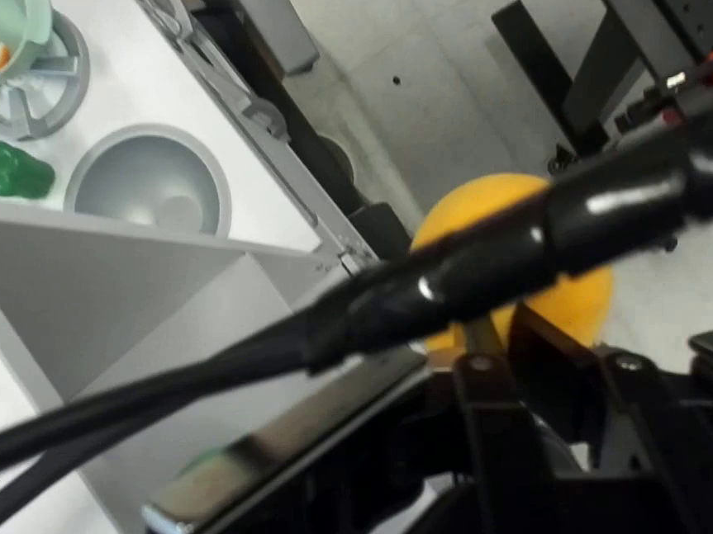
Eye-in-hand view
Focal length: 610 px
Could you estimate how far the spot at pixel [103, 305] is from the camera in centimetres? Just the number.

32.5

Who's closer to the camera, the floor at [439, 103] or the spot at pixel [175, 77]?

spot at pixel [175, 77]

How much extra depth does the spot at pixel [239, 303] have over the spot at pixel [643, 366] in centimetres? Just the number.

25.6

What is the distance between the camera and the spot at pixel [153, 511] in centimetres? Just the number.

8.8

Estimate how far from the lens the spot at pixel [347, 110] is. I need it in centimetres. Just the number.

146.0

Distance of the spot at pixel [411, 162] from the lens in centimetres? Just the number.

142.5

